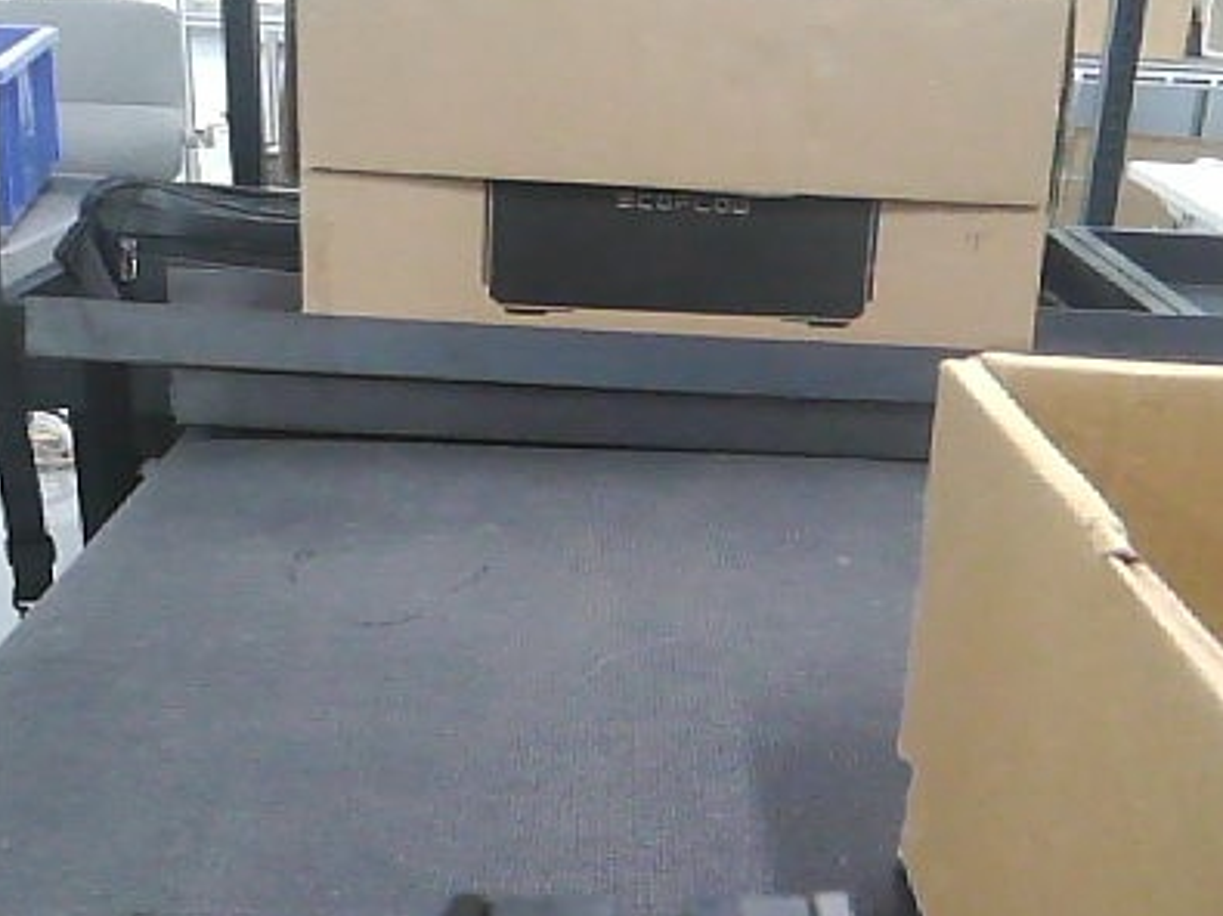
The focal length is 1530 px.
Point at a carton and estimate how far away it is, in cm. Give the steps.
Location: (549, 140)
Endpoints: (301, 127), (1050, 168)
Span in pixels = √((1050 − 301)² + (168 − 127)²) = 750 px
Actual span ≈ 47.0 cm
Distance = focal length × actual span ÷ span in pixels = 1530 × 47.0 ÷ 750 = 95.9 cm
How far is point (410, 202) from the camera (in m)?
0.961
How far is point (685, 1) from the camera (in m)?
0.933
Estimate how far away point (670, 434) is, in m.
1.018
